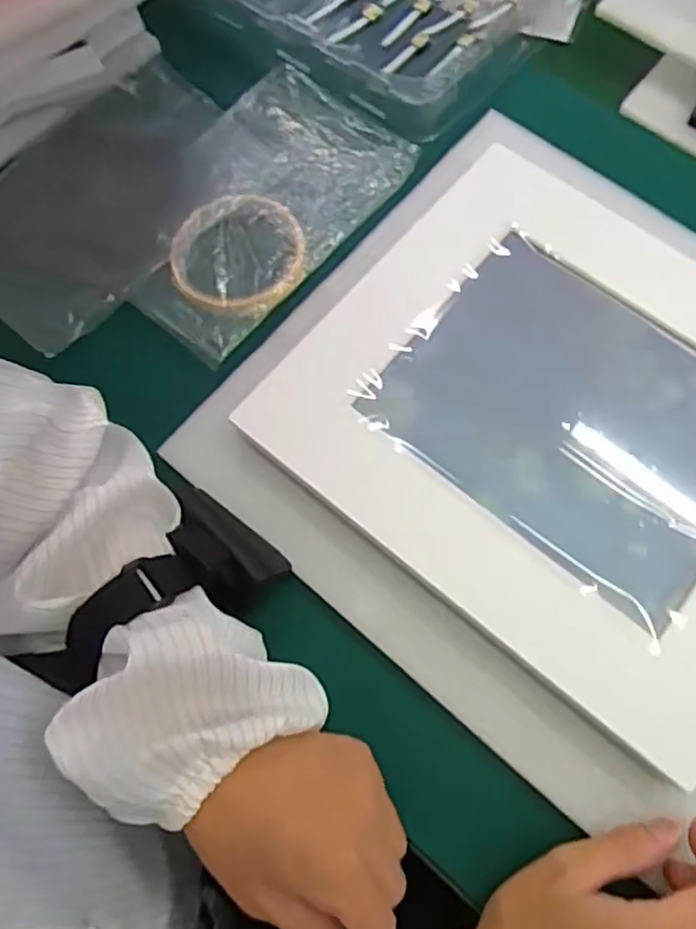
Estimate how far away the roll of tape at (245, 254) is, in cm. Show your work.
Endpoints: (168, 255), (305, 254)
Actual span ≈ 9.0 cm
Span in pixels = √((305 - 168)² + (255 - 254)²) = 137 px
Focal length ≈ 640 px
Distance from the camera = focal length · actual span / span in pixels = 640 · 9.0 / 137 = 42.0 cm
